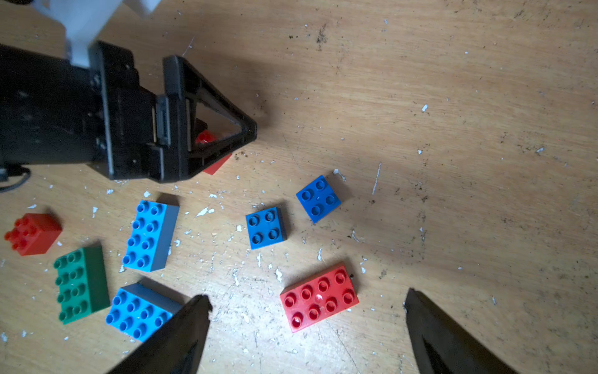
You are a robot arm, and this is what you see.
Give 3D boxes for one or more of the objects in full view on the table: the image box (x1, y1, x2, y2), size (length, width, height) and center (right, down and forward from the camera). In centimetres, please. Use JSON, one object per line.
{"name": "blue toy brick", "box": [122, 200, 179, 272], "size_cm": [6.1, 3.7, 2.3], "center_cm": [-15.1, 4.7, 21.9]}

